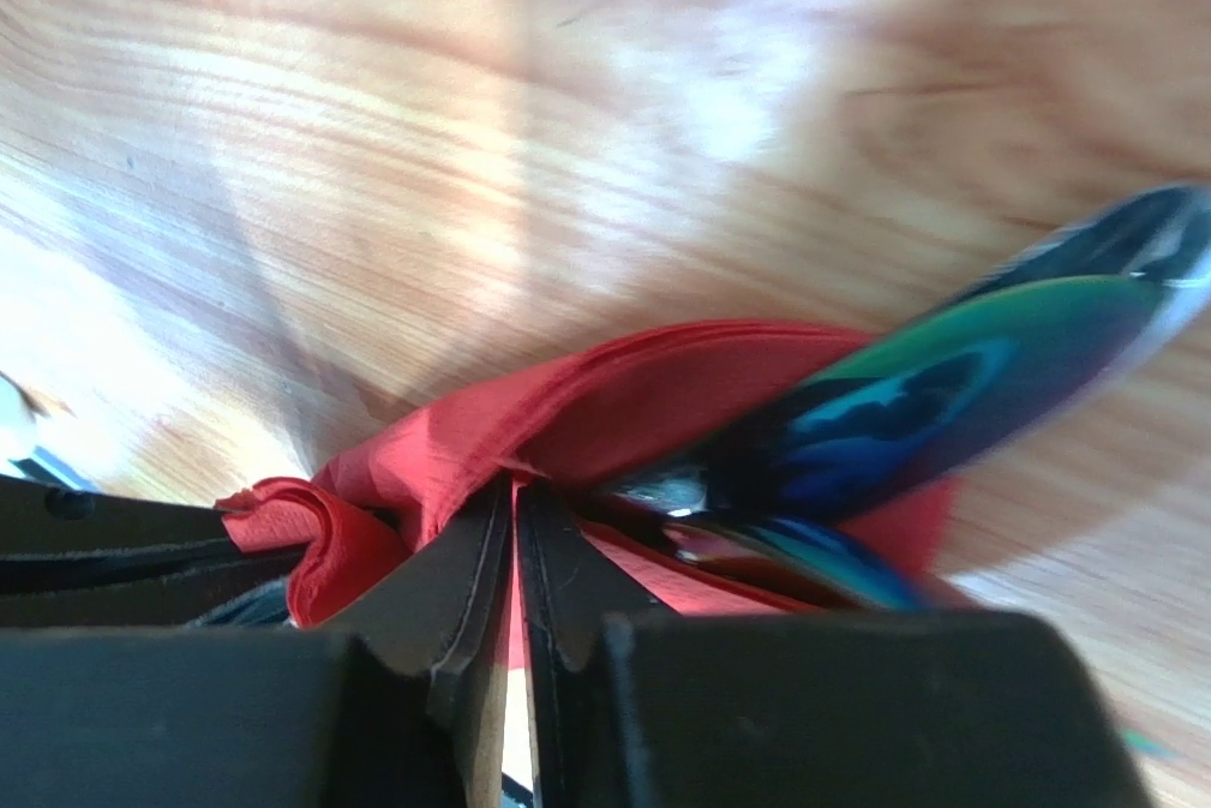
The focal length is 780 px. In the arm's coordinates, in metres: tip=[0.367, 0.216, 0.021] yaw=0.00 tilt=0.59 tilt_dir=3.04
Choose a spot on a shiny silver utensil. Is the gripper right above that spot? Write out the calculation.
Shiny silver utensil: at (1007, 336)
Going straight down, the gripper lands at: (538, 461)
Error right in the image ~ 0.061 m
Error up in the image ~ 0.067 m
Image right, in the arm's axes = (cos(yaw), sin(yaw)) = (cos(0.00), sin(0.00)) = (1.000, 0.000)
Image up, in the arm's axes = (-sin(yaw), cos(yaw)) = (0.000, 1.000)
Move = error right * image right + error up * image up = 0.061 * (1.000, 0.000) + 0.067 * (0.000, 1.000) = (0.061, 0.067) m
New position = tip + move = (0.367, 0.216) + (0.061, 0.067) = (0.428, 0.283) m
Distance to move = sqrt(0.061**2 + 0.067**2) = 0.091 m
Lined up (within 0.02 m)? 0.091 >= 0.02, so no
